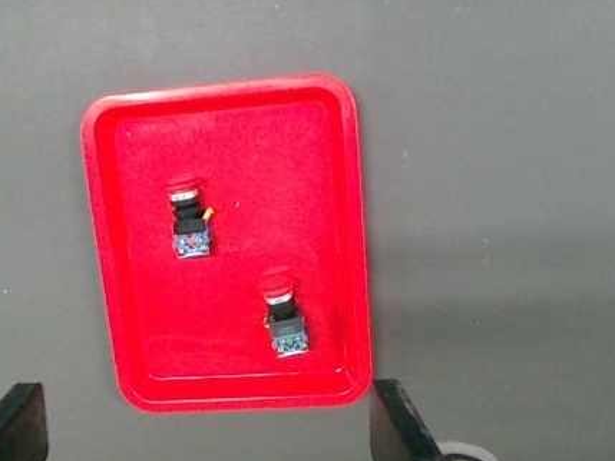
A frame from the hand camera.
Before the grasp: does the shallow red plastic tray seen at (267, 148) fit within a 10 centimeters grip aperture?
nope
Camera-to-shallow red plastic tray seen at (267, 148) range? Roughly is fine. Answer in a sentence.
The camera is 55 centimeters from the shallow red plastic tray seen at (267, 148).
